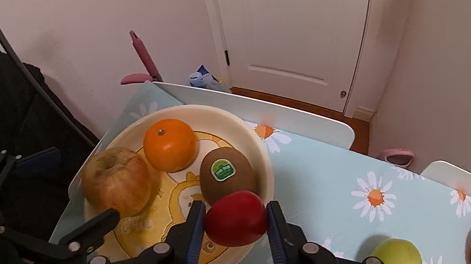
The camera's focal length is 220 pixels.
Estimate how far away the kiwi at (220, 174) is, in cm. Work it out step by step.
True span ≈ 4.6 cm
Edge pixels: (199, 180), (251, 167)
Span in pixels = √((251 − 199)² + (180 − 167)²) = 54 px
Distance from the camera = focal length × true span / span in pixels = 220 × 4.6 / 54 = 18.7 cm
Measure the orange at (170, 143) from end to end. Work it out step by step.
True span ≈ 5.4 cm
Edge pixels: (170, 119), (170, 172)
Span in pixels = 172 − 119 = 53 px
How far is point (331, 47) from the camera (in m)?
0.890
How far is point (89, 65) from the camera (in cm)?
54.3
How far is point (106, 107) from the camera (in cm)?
67.2
